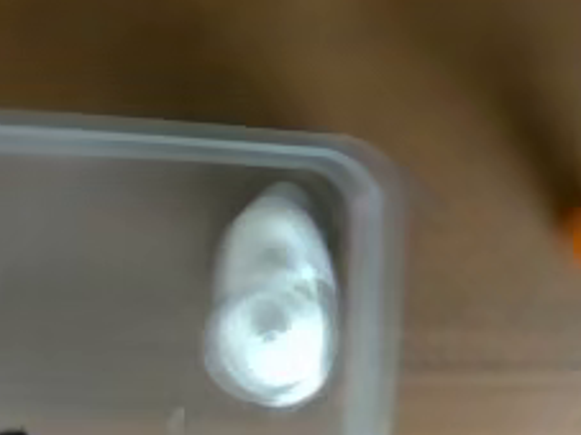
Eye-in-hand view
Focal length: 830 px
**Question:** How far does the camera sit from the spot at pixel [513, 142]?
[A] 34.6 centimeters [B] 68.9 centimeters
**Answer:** A

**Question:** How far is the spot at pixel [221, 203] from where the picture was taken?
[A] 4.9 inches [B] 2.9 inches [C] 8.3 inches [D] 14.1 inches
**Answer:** D

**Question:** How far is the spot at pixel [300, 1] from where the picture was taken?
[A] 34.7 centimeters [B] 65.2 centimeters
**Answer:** A

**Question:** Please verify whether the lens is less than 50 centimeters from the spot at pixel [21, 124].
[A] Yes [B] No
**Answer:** A

